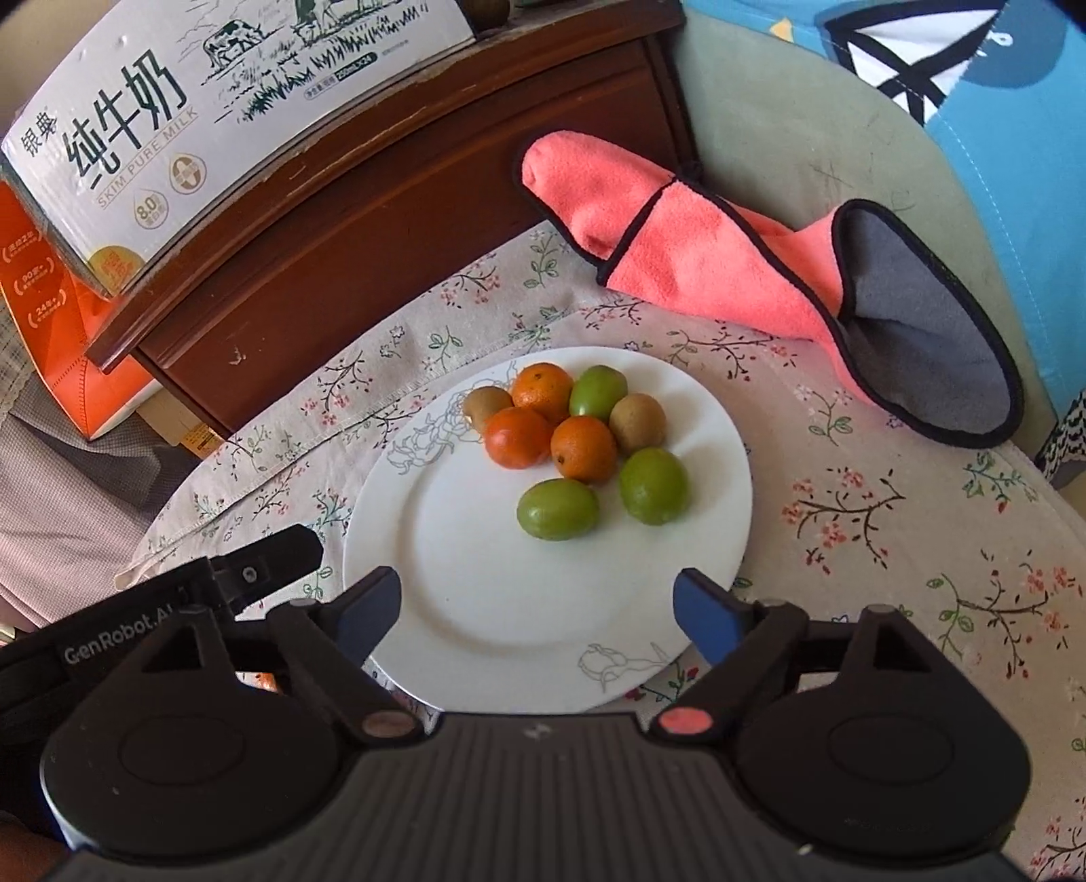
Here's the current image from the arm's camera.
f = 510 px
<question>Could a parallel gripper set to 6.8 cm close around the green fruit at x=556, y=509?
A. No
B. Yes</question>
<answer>B</answer>
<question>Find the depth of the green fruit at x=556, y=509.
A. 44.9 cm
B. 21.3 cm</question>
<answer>B</answer>
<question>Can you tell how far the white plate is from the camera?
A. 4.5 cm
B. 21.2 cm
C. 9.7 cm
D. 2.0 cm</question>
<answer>B</answer>
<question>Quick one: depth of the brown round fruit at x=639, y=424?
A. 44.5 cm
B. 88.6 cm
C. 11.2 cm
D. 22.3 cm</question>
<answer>D</answer>
